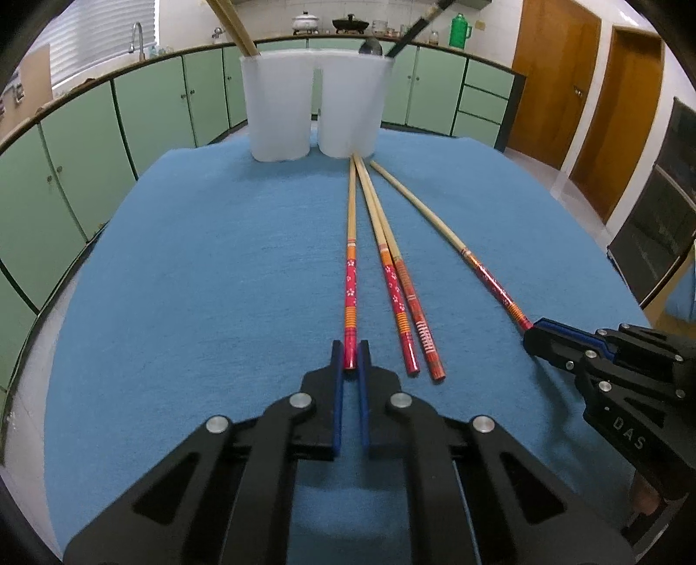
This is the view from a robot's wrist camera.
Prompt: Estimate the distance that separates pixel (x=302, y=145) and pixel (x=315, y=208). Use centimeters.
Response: 10.4 cm

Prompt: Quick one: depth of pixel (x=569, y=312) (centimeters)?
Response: 15.3 cm

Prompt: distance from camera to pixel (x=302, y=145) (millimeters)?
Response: 255 mm

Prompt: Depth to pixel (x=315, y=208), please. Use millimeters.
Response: 204 mm

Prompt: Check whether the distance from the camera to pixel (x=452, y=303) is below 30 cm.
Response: yep

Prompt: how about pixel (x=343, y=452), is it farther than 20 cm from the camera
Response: nope

